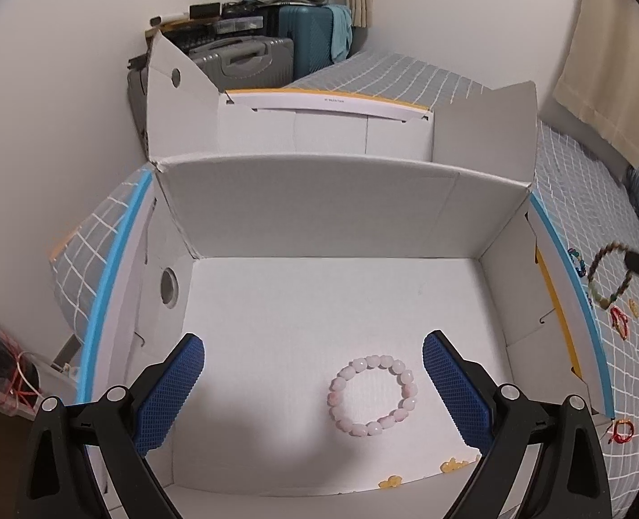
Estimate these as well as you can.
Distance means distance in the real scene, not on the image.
distance from point column 415, row 339 to point column 238, row 337 is roughly 0.160 m
The scene depth at point column 238, row 337 is 0.226 m.
As far as I can tell, point column 503, row 289 is 0.252 m from the camera.
Point column 137, row 314 has a depth from the camera of 0.148 m.
Comparing how far point column 459, row 127 and point column 238, row 207 are from the camera, the nearer is point column 238, row 207.
From where the picture was taken, point column 415, row 339 is about 0.238 m away.
